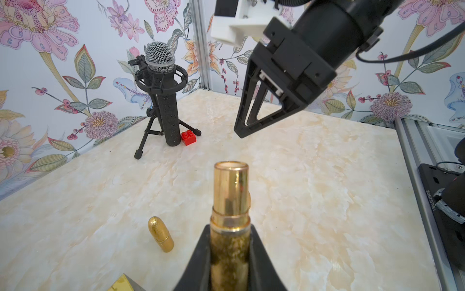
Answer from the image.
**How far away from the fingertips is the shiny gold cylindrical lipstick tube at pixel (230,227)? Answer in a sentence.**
The distance from the fingertips to the shiny gold cylindrical lipstick tube at pixel (230,227) is 2.7 cm.

